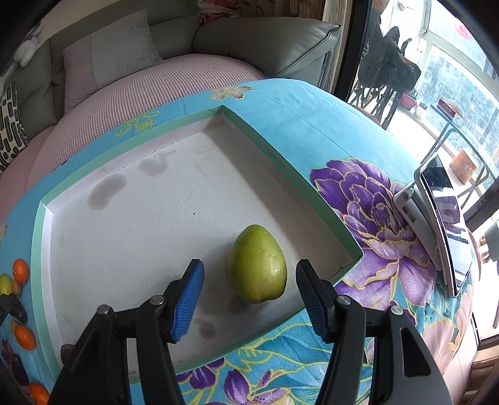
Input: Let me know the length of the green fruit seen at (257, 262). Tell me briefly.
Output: About 49 mm, I think.
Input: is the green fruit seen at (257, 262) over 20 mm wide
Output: Yes.
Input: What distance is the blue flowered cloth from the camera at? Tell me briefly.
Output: It's roughly 198 mm from the lens.
